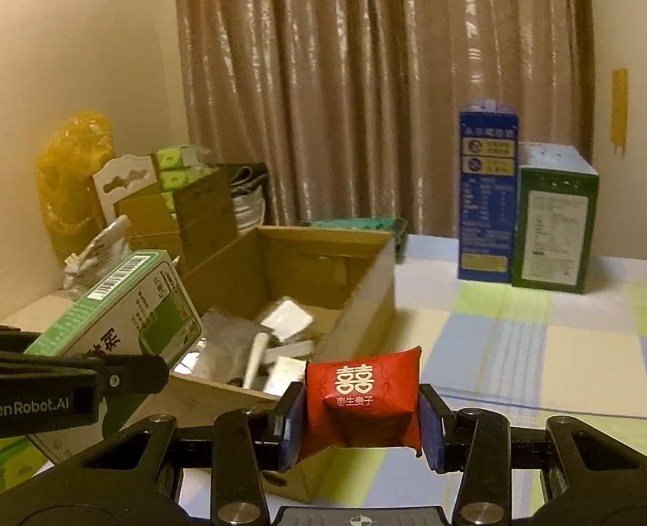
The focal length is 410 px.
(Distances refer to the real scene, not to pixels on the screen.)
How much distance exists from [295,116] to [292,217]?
0.459 m

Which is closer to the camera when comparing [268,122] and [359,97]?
[359,97]

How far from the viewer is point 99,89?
1.584 meters

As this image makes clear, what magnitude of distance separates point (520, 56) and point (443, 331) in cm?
127.2

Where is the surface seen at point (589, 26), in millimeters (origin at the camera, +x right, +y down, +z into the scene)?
(933, -890, 1102)

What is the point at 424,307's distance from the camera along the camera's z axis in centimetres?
61.6

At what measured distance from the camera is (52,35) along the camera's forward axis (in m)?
1.281

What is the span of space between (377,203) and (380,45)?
0.656 metres

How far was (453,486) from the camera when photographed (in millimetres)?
324

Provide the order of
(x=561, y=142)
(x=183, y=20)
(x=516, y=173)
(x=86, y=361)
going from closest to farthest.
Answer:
1. (x=86, y=361)
2. (x=516, y=173)
3. (x=561, y=142)
4. (x=183, y=20)

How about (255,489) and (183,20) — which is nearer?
(255,489)

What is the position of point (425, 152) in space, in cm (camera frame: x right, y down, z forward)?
(39.7, -44.4, 158.2)

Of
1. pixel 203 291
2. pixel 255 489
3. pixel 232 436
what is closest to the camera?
pixel 255 489

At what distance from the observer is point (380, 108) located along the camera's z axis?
5.104ft

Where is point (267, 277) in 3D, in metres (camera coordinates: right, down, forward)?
(-0.090, 0.023, 0.661)

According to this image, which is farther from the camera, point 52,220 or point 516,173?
point 52,220

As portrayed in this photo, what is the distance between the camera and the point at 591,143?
127.1cm

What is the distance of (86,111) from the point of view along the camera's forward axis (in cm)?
147.1

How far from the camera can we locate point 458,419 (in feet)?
0.312

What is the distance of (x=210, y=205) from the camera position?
4.779 feet

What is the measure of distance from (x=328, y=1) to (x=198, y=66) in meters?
0.750

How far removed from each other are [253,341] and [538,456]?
1.386 ft

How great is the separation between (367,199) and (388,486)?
151.1 cm
